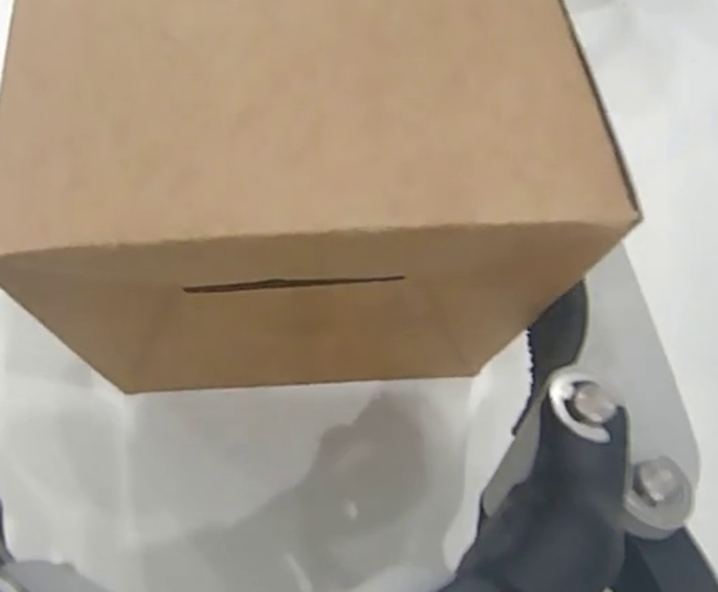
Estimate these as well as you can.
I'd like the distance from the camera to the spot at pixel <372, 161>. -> 0.086 m
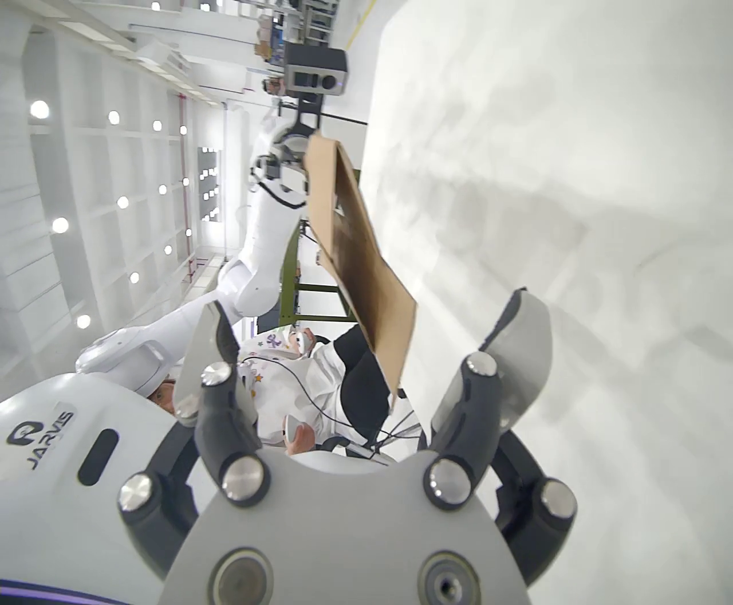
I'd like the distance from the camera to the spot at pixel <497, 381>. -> 0.072 m
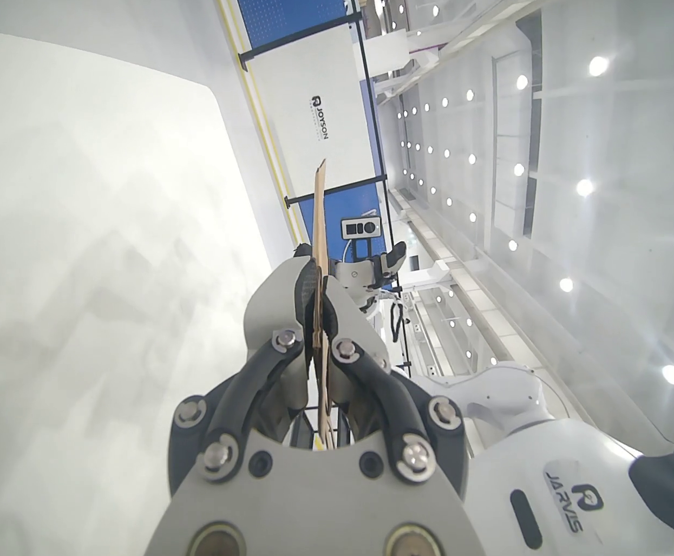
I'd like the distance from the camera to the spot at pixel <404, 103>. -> 6.932 m
